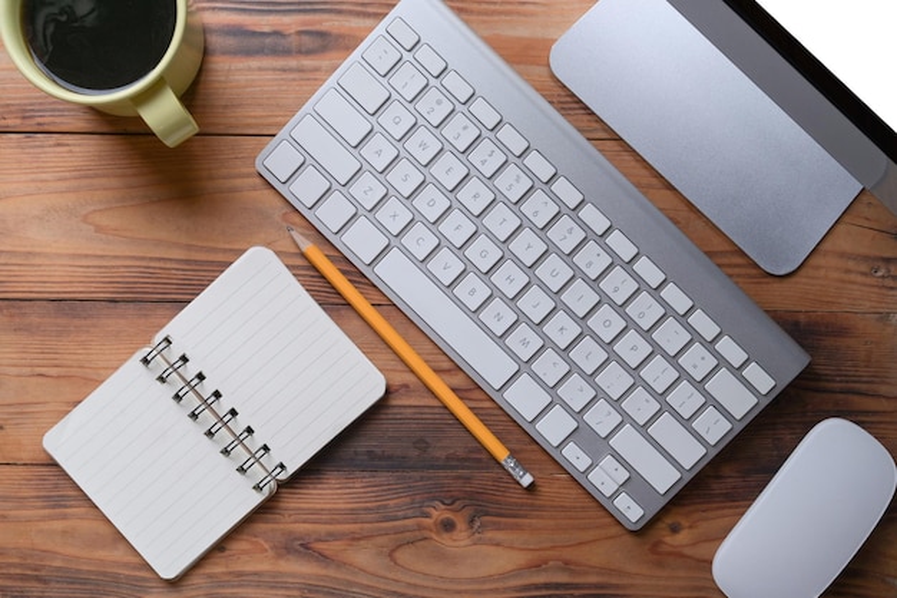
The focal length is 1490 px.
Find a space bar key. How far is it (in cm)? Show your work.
Location: (446, 319)
Edge pixels: (383, 258), (507, 379)
Apparent size = sqrt((507 - 383)^2 + (379 - 258)^2) = 173 px
Actual size: about 9.1 cm
Distance = focal length * actual size / apparent size = 1490 * 9.1 / 173 = 78.4 cm
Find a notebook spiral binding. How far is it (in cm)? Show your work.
Location: (209, 407)
Edge pixels: (152, 347), (275, 488)
Apparent size = sqrt((275 - 152)^2 + (488 - 347)^2) = 187 px
Actual size: about 9.8 cm
Distance = focal length * actual size / apparent size = 1490 * 9.8 / 187 = 78.1 cm
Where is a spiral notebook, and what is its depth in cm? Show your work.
Location: (215, 413)
Edge pixels: (103, 511), (324, 313)
Apparent size = sqrt((324 - 103)^2 + (511 - 313)^2) = 297 px
Actual size: about 15.6 cm
Distance = focal length * actual size / apparent size = 1490 * 15.6 / 297 = 78.3 cm
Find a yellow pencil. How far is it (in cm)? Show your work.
Location: (413, 359)
Edge pixels: (287, 227), (528, 485)
Apparent size = sqrt((528 - 287)^2 + (485 - 227)^2) = 353 px
Actual size: about 18.8 cm
Distance = focal length * actual size / apparent size = 1490 * 18.8 / 353 = 79.4 cm
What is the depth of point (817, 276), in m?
0.81
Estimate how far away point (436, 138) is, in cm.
77.9
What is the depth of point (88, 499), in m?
0.80
